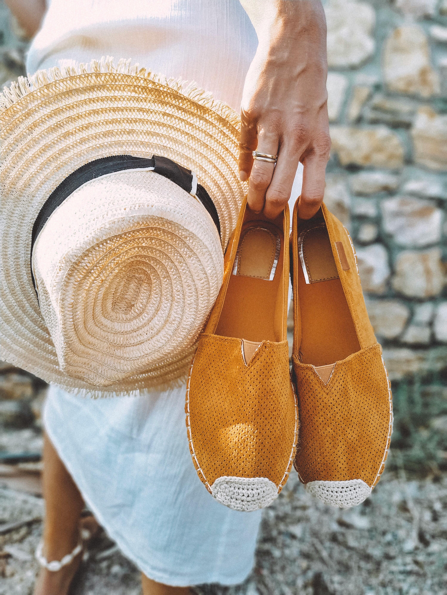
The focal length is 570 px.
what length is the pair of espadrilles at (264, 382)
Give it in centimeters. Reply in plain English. The actual length of the pair of espadrilles at (264, 382) is close to 23.6 centimeters.
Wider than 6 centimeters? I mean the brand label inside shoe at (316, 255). no
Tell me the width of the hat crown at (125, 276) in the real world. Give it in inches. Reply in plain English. Edge to edge, the hat crown at (125, 276) spans 6.6 inches.
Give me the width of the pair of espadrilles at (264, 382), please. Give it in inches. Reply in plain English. The span of the pair of espadrilles at (264, 382) from edge to edge is 6.0 inches.
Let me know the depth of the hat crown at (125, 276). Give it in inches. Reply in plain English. The camera is separated from the hat crown at (125, 276) by 17.6 inches.
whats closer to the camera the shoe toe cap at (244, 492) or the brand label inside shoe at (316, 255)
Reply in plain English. Of the two, the shoe toe cap at (244, 492) and the brand label inside shoe at (316, 255), the one nearest the camera is the shoe toe cap.
